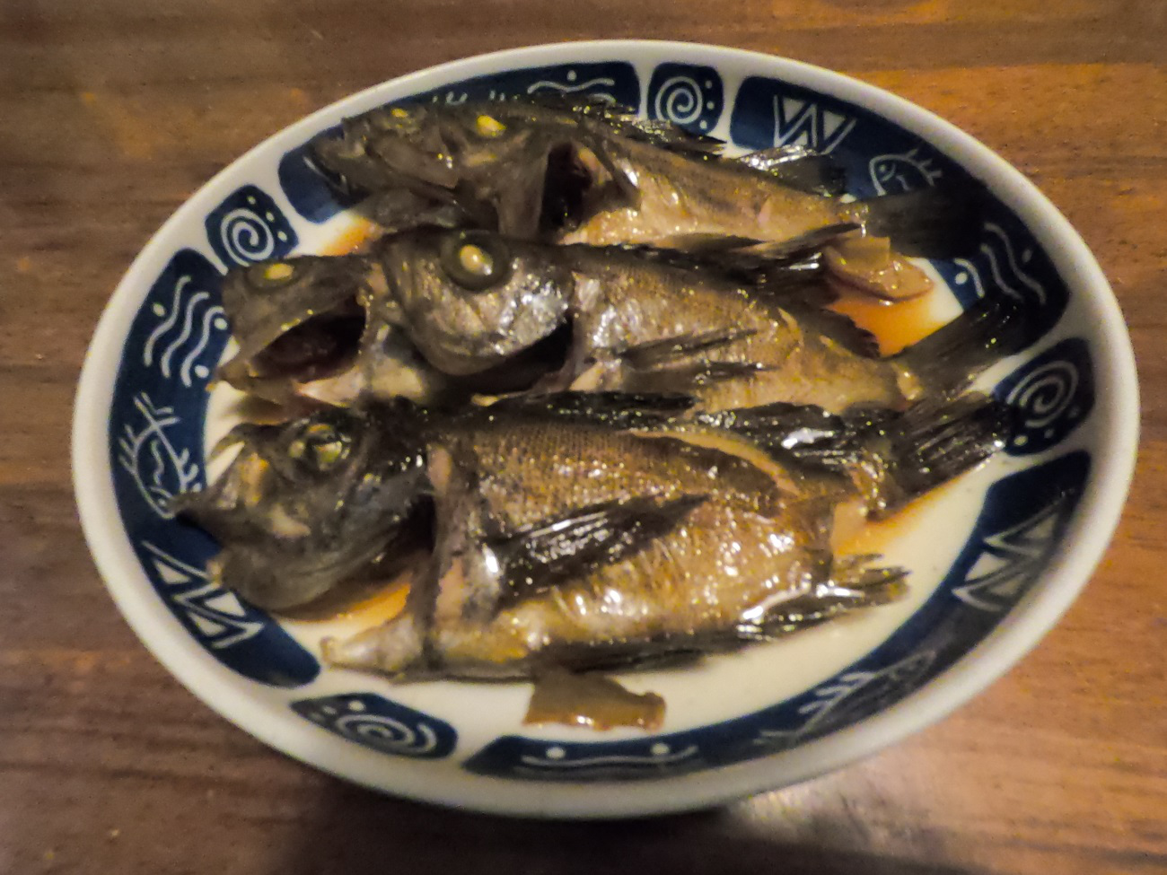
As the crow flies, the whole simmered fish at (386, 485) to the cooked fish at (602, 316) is 3 inches.
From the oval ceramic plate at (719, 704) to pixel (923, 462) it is 3 inches.
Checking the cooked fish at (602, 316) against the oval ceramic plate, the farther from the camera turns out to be the cooked fish.
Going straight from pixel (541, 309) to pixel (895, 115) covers 6 inches.
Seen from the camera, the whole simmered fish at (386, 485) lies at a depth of 9 inches.
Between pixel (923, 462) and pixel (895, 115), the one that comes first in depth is pixel (923, 462).
